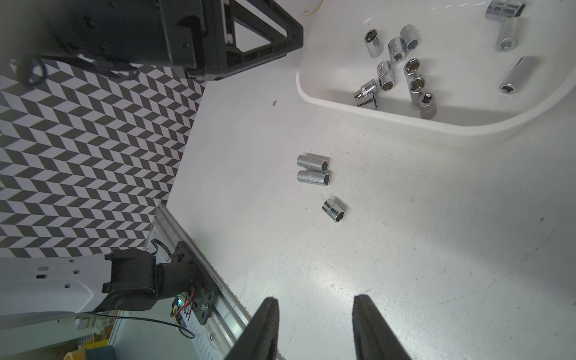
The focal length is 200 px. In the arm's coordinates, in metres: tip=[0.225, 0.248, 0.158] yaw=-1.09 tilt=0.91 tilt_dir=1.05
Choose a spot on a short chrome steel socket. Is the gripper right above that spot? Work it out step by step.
Short chrome steel socket: at (382, 69)
Where the gripper would land: (381, 270)
Error right in the picture ≈ 0.026 m
Error up in the picture ≈ 0.211 m
Picture right, in the arm's axes = (cos(yaw), sin(yaw)) = (cos(-1.09), sin(-1.09)) = (0.462, -0.887)
Picture up, in the arm's axes = (-sin(yaw), cos(yaw)) = (0.887, 0.462)
Move = error right × picture right + error up × picture up = 0.026 × (0.462, -0.887) + 0.211 × (0.887, 0.462) = (0.199, 0.074) m
Target = tip + move = (0.225, 0.248) + (0.199, 0.074) = (0.424, 0.322) m
Length of the move = √(0.199² + 0.074²) = 0.212 m
Lined up (within 0.02 m)? 0.212 ≥ 0.02, so no
